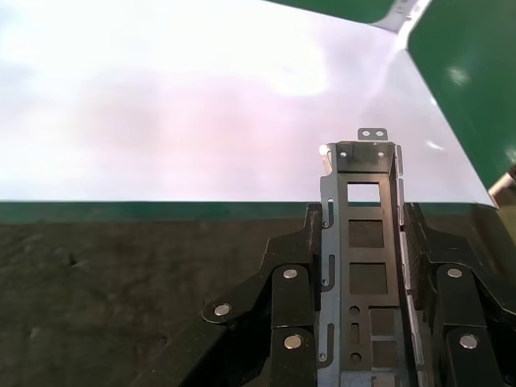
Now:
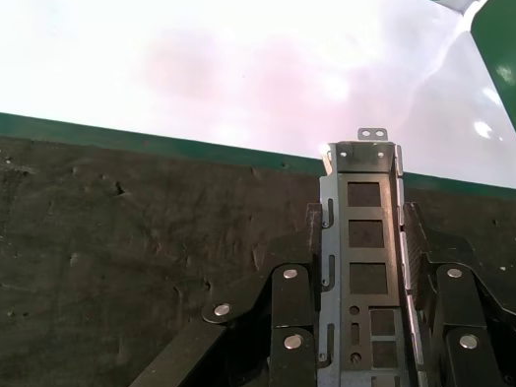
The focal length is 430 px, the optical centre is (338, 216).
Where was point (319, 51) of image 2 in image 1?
[262, 87]
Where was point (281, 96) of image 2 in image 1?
[228, 135]
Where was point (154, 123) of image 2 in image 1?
[105, 178]
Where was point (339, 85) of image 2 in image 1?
[284, 117]
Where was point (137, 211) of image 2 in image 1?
[91, 278]
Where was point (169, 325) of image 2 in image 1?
[131, 382]
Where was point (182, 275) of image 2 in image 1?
[140, 333]
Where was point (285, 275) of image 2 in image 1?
on the gripper
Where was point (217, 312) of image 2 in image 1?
on the gripper
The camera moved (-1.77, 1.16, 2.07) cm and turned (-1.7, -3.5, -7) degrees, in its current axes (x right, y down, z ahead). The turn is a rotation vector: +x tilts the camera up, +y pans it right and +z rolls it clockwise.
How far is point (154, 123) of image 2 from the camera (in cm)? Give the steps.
In image 1: (105, 178)
Lens distortion: small
Without the rotation = (105, 178) rotated by (1.7, 3.5, 7) degrees = (144, 141)
Parallax in y = 141 - 123 = 18 px
Pixels from centre = 141 - 216 = -75 px
Depth = (focal length * move down - pixels from centre * move ahead) / parallax = (430 * 1.16 - (-75) * 2.07) / 18 = (498.8 - (-155.25)) / 18 = 654.05 / 18 = 36.3 cm
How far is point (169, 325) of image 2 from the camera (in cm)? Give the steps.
In image 1: (131, 382)
Lens distortion: small
Without the rotation = (131, 382) rotated by (1.7, 3.5, 7) degrees = (147, 339)
Parallax in x = 147 - 169 = -22 px
Pixels from centre = 147 - 338 = -191 px
Depth = (focal length * move right - pixels from centre * move ahead) / parallax = (430 * (-1.77) - (-191) * 2.07) / (-22) = (-761.1 - (-395.37)) / (-22) = -365.73 / (-22) = 16.6 cm
